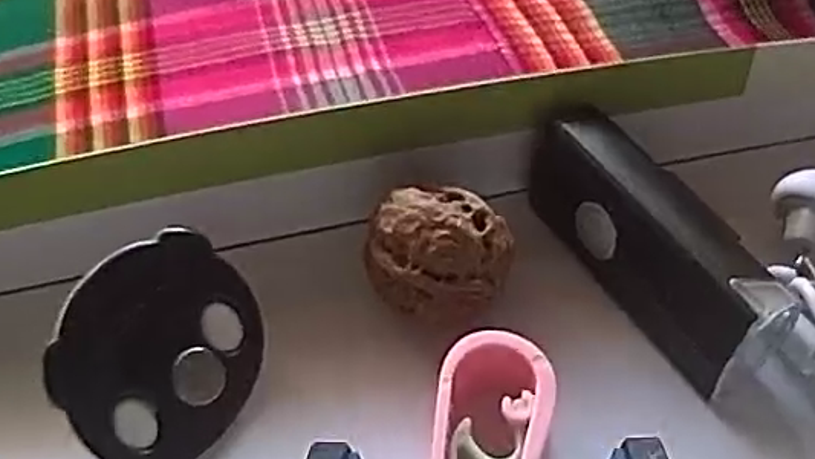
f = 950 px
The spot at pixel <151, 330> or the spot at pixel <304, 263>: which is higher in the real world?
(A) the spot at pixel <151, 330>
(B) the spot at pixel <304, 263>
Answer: A
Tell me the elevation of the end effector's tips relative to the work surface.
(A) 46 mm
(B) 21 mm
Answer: A
